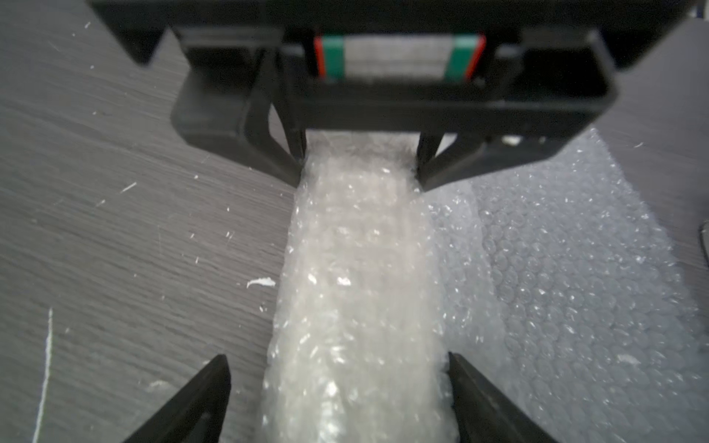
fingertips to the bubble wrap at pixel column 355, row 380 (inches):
0.6
